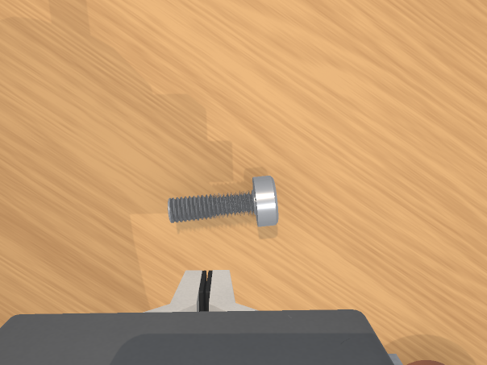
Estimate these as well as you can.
Prompt: State the gripper-frame displacement from the fingertips to the bolt. [centimeters] Reply in plain English.
Response: Getting the fingertips onto the bolt requires moving 1.2 centimeters to the right, 0.5 centimeters up and 9.6 centimeters forward.

Prompt: Would you say the spot at pixel (343,221) is left or right of the gripper? Reply in plain English.
Response: Measured against the claw, the spot at pixel (343,221) lies right.

Prompt: Quick one: in the hand's frame, is the spot at pixel (285,302) up or down from the tool line, and how far, in centimeters? Reply in plain English.
Response: Seen from the wrist camera, the spot at pixel (285,302) sits off the gripper axis vertically, at 6.8 centimeters down.

Prompt: In camera terms, does the TCP go up or down to point at the spot at pixel (484,312)? Reply in plain English.
Response: In the wrist camera frame, the gripper points at the spot at pixel (484,312) by going down.

Prompt: How far should you strafe to line up with the spot at pixel (285,302), in centimeters? Reply in plain English.
Response: The side-to-side move that centers the gripper on the spot at pixel (285,302) is 4.4 centimeters to the right.

Prompt: Where does the spot at pixel (484,312) sit, left or right, with respect to the gripper? Reply in plain English.
Response: To bring the tool in line with the spot at pixel (484,312), nudge it right.

